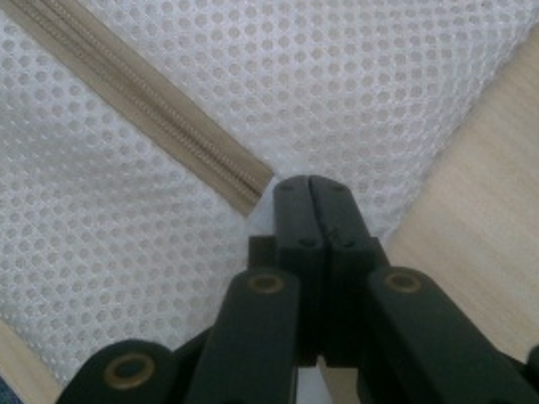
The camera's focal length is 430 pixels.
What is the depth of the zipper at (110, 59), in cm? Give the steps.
Physical size ≈ 1.5 cm
Opposite edges: (89, 84), (124, 44)
Size in pixels = √((124 − 89)² + (84 − 44)²) = 53 px
Distance = focal length × physical size ÷ size in pixels = 430 × 1.5 ÷ 53 = 12.2 cm
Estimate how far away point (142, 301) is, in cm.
10.4
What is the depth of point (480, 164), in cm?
11.3
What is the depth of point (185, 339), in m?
0.093
